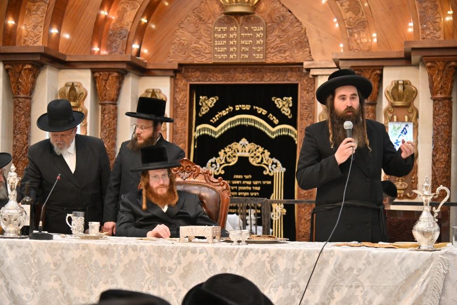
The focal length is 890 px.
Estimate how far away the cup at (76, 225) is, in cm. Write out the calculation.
Endpoints: (74, 211), (74, 236)
Physical size: about 15.9 cm
Apparent size = 236 - 211 = 25 px
Distance = focal length * physical size / apparent size = 890 * 15.9 / 25 = 566.0 cm
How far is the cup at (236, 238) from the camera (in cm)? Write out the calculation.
Endpoints: (235, 230), (235, 244)
Physical size: about 8.5 cm
Apparent size = 244 - 230 = 14 px
Distance = focal length * physical size / apparent size = 890 * 8.5 / 14 = 540.4 cm
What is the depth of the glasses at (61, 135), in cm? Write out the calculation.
Endpoints: (48, 134), (71, 135)
Physical size: about 14.8 cm
Apparent size = sqrt((71 - 48)^2 + (135 - 134)^2) = 23 px
Distance = focal length * physical size / apparent size = 890 * 14.8 / 23 = 572.7 cm
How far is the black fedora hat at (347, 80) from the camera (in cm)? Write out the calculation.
Endpoints: (315, 93), (372, 85)
Physical size: about 34.5 cm
Apparent size = sqrt((372 - 315)^2 + (93 - 85)^2) = 58 px
Distance = focal length * physical size / apparent size = 890 * 34.5 / 58 = 529.4 cm
